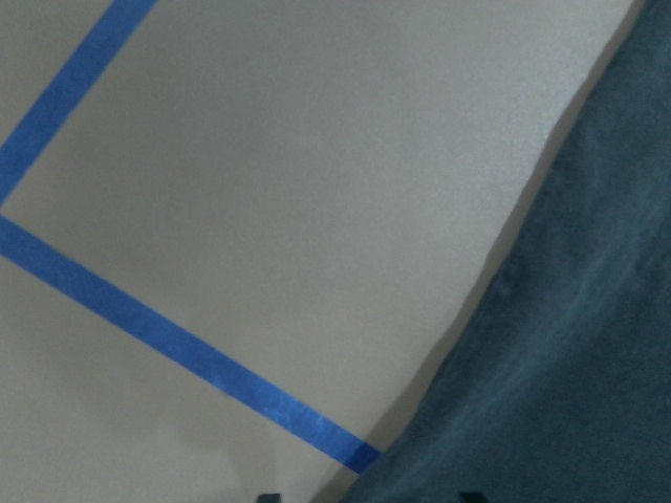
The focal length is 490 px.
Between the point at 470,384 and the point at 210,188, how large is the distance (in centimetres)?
10.8

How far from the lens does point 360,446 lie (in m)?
0.165

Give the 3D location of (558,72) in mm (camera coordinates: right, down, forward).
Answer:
(80, -66, 176)

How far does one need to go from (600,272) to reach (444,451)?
0.274ft

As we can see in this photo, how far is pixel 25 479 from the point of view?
5.83 inches

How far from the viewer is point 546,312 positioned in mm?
169

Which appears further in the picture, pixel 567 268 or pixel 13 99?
pixel 567 268

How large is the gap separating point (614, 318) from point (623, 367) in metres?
0.018

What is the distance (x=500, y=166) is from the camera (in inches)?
6.78

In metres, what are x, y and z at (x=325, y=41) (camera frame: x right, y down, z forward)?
(-0.003, -0.070, 0.161)

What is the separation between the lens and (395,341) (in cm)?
16.7

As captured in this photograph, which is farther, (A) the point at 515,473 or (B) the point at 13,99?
(A) the point at 515,473

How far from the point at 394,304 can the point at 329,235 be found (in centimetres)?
3.3

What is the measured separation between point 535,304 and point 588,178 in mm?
50

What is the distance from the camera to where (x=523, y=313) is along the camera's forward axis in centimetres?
16.8

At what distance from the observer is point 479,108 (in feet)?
0.559

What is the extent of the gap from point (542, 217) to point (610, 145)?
37 mm

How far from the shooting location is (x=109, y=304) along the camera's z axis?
0.495 feet

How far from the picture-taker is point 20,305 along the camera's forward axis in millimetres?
147

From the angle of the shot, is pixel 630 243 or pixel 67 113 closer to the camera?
pixel 67 113

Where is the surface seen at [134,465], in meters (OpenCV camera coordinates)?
(-0.063, 0.067, 0.153)
